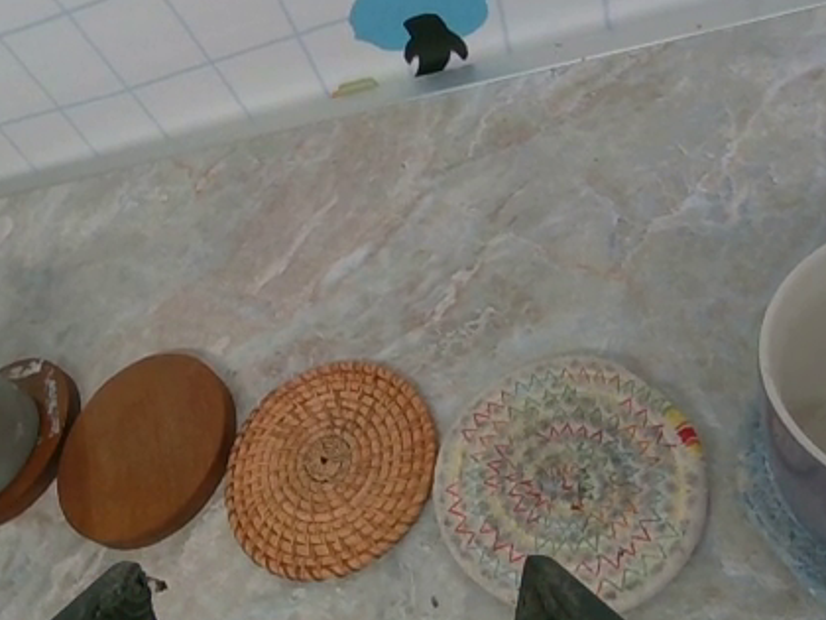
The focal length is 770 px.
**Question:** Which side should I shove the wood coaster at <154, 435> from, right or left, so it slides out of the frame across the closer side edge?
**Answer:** Right

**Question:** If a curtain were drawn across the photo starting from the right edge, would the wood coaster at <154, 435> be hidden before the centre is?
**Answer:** No

